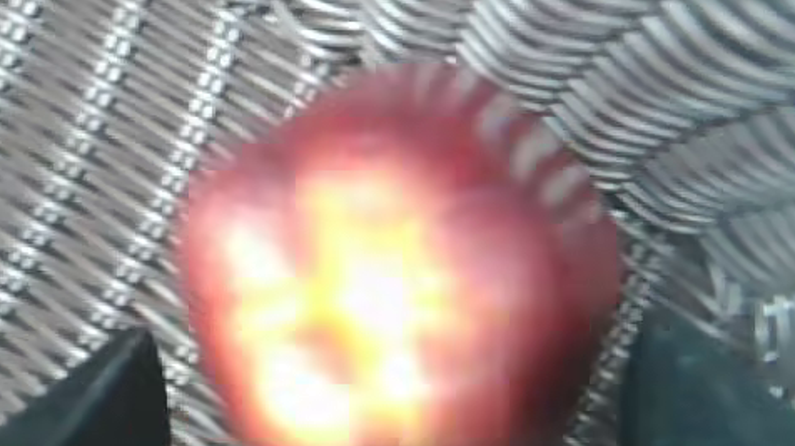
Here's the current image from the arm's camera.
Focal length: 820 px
**Question:** Quick check: fingertips to the basket at (52, 99), along the approach axis, how far in cm? Round it.
**Answer:** ~8 cm

**Question:** can u tell if the basket at (52, 99) is left or right of gripper
**Answer:** left

**Question:** Based on the hand-eye camera, up or down to aim at the basket at (52, 99)?
**Answer:** up

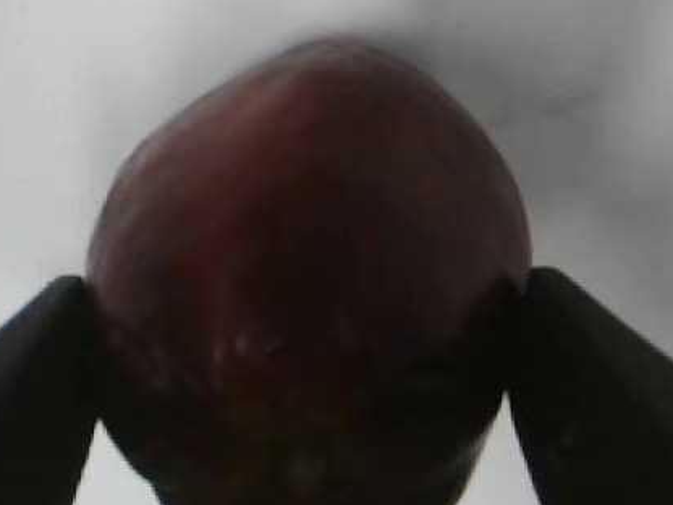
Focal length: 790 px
**Question:** Based on the hand-eye camera, up or down to aim at the apple at (306, 219)?
**Answer:** up

